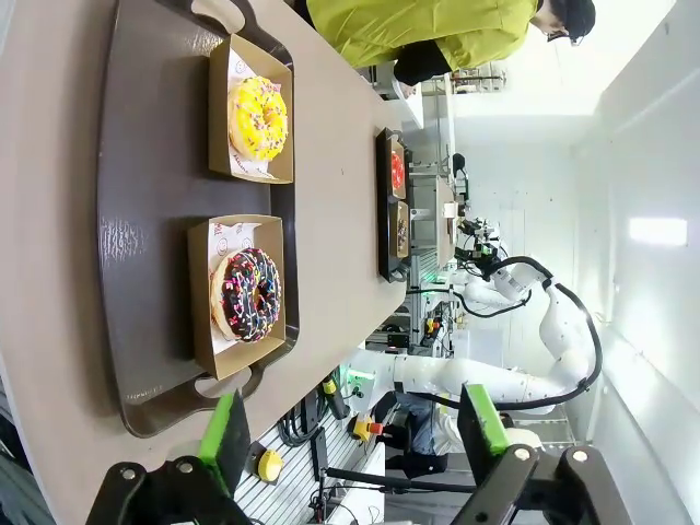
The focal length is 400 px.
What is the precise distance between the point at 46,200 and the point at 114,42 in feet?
0.450

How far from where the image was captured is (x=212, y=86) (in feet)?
1.121

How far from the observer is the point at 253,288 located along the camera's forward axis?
37.4 cm

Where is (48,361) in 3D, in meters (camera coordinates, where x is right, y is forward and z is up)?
(-0.201, 0.205, -0.062)

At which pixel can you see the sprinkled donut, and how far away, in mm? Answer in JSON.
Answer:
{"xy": [249, 293], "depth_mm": 369}

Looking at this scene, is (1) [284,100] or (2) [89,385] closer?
(2) [89,385]

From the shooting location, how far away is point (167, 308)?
0.315 m

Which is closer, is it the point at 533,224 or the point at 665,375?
the point at 665,375

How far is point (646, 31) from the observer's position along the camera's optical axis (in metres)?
2.122

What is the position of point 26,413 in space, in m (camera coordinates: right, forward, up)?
(-0.209, 0.182, -0.094)

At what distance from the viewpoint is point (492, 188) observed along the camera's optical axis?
464.4 centimetres

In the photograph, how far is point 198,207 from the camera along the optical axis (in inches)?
13.81

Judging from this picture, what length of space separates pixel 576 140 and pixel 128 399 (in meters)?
5.044

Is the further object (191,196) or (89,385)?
(191,196)

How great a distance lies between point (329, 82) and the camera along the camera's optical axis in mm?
650

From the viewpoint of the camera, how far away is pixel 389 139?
92.7 centimetres

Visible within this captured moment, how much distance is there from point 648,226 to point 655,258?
29.4 cm

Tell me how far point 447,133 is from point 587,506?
4370 mm
